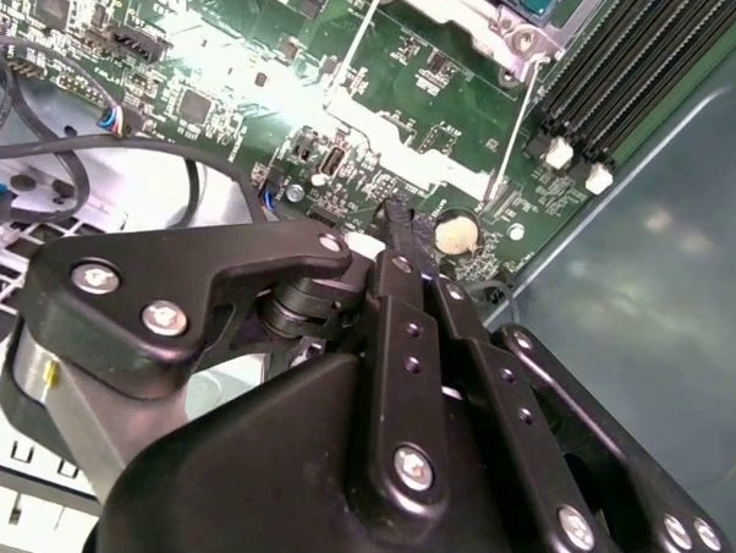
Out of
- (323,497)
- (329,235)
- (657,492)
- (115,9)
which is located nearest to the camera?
(323,497)

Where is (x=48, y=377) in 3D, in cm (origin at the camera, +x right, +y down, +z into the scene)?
(-4.7, 1.5, 7.0)

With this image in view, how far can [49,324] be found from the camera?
0.215 ft

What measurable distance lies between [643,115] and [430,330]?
5.87 inches

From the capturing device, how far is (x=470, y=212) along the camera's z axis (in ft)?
0.707

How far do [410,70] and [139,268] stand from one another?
14.1 centimetres

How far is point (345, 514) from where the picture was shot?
6.1 cm

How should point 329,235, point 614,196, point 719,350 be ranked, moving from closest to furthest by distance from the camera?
point 329,235
point 719,350
point 614,196

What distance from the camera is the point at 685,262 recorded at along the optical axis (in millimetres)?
157

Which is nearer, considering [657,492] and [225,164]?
[657,492]

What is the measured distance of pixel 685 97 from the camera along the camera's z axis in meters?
0.184

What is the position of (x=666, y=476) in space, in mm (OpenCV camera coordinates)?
(57, 38, 94)

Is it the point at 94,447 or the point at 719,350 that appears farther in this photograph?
the point at 719,350

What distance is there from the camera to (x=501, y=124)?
193 millimetres

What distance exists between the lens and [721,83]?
0.573 feet

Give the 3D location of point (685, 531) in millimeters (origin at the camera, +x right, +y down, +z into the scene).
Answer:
(53, 43, 81)

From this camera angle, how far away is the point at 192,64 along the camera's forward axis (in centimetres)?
18.4

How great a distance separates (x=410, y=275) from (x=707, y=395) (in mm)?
103

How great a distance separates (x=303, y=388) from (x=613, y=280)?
14.8 cm

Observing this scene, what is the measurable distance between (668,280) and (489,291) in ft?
0.272

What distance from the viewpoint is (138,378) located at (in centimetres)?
6.6

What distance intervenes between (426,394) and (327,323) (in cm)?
4.1

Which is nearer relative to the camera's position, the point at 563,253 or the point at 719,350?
the point at 719,350
